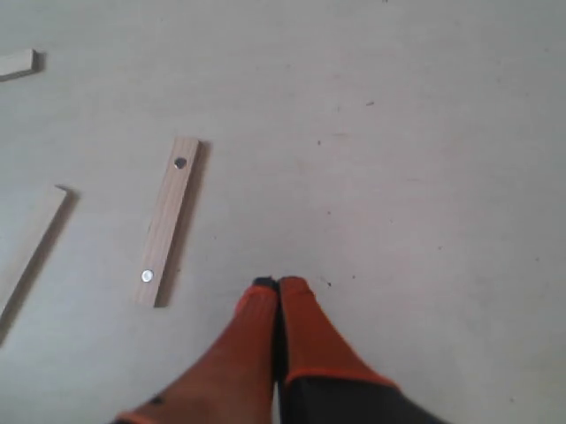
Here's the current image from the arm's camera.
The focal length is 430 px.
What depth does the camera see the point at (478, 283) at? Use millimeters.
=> The point at (478, 283) sits about 235 mm away.
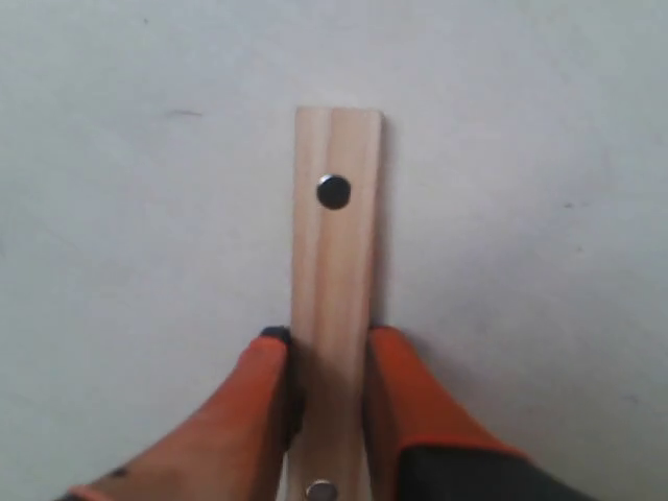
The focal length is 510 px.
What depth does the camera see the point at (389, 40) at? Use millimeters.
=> The point at (389, 40) sits about 98 mm away.
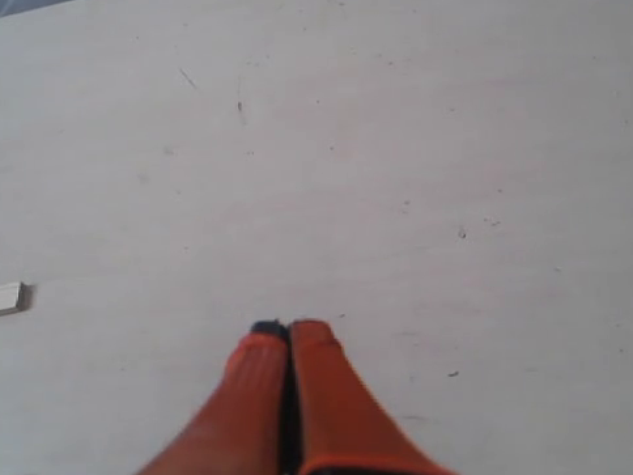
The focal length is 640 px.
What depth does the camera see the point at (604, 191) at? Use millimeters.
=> The point at (604, 191) sits about 353 mm away.
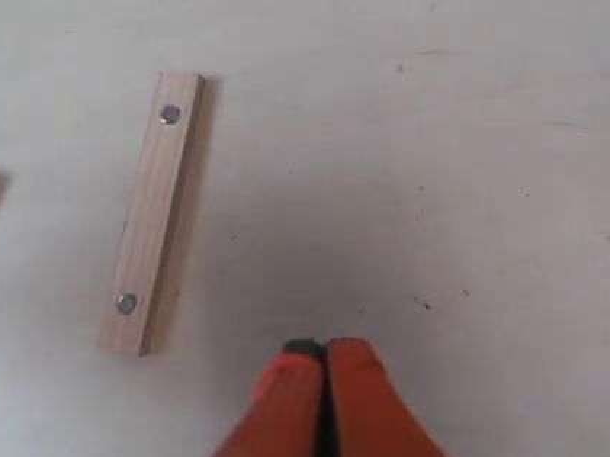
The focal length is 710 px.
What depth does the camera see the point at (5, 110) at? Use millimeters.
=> The point at (5, 110) sits about 308 mm away.
